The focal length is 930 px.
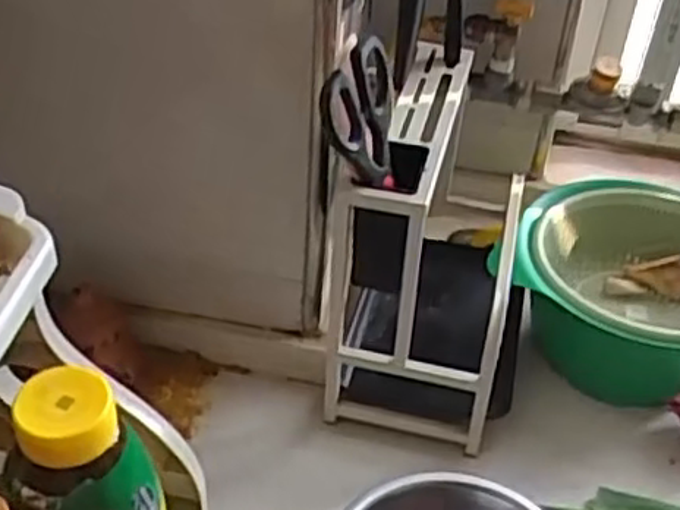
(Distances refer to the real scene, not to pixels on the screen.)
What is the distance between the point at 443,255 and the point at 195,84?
31.9cm

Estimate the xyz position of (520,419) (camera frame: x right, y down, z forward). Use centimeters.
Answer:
(16.1, 14.7, 82.8)

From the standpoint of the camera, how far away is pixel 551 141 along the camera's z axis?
3.641ft

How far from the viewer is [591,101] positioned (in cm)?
92.0

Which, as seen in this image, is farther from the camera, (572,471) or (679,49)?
(679,49)

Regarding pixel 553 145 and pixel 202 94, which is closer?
pixel 202 94

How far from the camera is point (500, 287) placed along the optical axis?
74.4 centimetres

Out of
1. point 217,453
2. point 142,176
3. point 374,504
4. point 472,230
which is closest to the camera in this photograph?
point 374,504

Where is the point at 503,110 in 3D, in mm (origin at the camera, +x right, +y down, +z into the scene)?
(170, -151, 971)

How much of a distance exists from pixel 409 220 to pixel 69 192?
0.35 metres

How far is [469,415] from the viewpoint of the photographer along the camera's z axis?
2.545 ft

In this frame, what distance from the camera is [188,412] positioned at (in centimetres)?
81.3

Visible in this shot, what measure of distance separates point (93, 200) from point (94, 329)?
13.6 centimetres

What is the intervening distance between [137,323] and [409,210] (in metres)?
0.31

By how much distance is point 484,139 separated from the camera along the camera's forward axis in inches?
39.96

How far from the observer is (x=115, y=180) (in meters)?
0.86

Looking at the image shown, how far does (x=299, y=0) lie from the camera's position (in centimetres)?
74.2

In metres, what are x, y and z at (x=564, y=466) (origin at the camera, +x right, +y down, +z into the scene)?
(0.190, 0.178, 0.784)

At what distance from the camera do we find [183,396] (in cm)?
82.4

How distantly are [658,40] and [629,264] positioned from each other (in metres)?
0.32

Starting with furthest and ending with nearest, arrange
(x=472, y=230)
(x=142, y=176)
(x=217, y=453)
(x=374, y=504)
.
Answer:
1. (x=472, y=230)
2. (x=142, y=176)
3. (x=217, y=453)
4. (x=374, y=504)

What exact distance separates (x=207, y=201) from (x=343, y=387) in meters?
0.23

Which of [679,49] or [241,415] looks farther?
[679,49]
